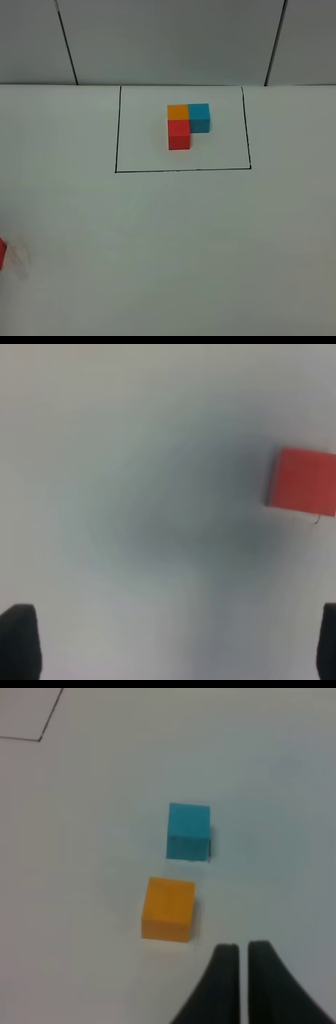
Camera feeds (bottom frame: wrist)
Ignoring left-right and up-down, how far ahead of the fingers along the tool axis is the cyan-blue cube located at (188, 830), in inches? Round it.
around 11 in
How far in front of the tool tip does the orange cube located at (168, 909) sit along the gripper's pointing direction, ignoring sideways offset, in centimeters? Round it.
around 21 cm
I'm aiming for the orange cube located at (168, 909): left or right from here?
left
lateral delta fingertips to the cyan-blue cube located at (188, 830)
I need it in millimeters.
35 mm left
